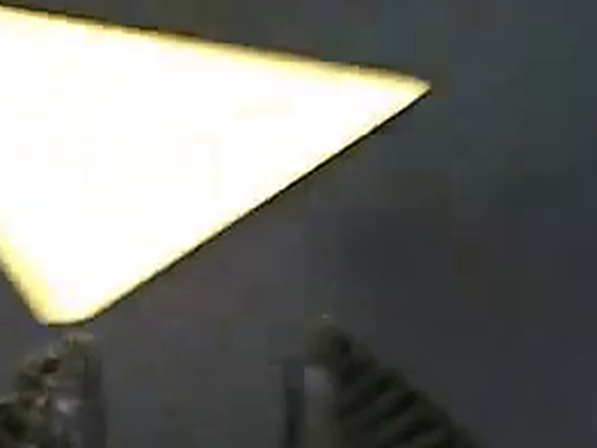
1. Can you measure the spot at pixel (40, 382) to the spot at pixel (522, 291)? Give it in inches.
4.6 inches
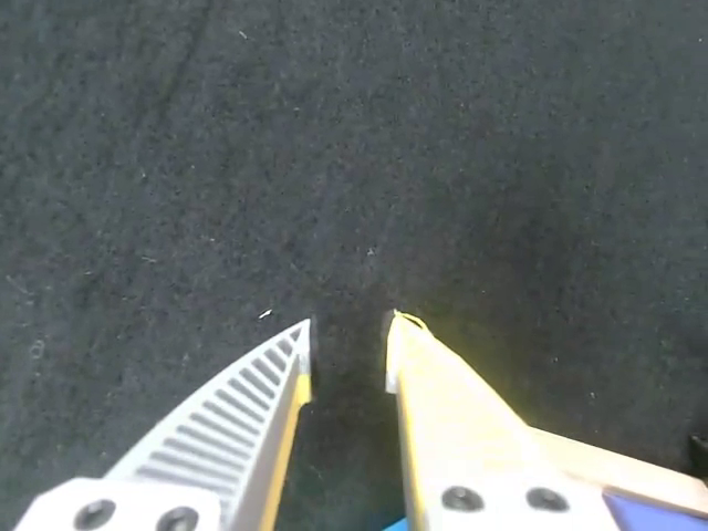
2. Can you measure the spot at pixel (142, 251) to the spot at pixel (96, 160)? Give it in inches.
1.2 inches
